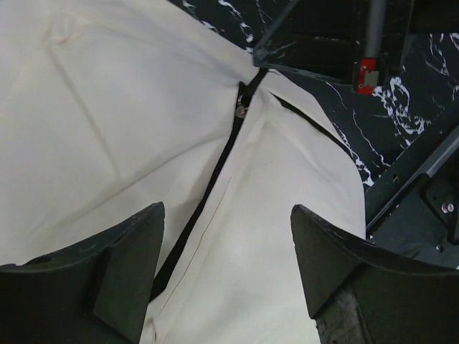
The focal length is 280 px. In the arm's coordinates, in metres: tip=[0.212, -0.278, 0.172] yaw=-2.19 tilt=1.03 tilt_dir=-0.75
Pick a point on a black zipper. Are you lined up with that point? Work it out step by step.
Black zipper: pixel (214, 180)
Going straight down, the gripper lands at: (203, 212)
Gap right in the image ≈ 0.008 m
Gap up in the image ≈ 0.028 m
Image right, in the arm's axes = (cos(yaw), sin(yaw)) = (cos(-2.19), sin(-2.19)) = (-0.580, -0.814)
Image up, in the arm's axes = (-sin(yaw), cos(yaw)) = (0.814, -0.580)
Move = gap right · image right + gap up · image up = 0.008 · (-0.580, -0.814) + 0.028 · (0.814, -0.580) = (0.018, -0.023) m
Target = tip + move = (0.212, -0.278) + (0.018, -0.023) = (0.230, -0.301) m
Distance to move = √(0.018² + (-0.023)²) = 0.029 m
Lined up (within 0.02 m)? 0.029 ≥ 0.02, so no
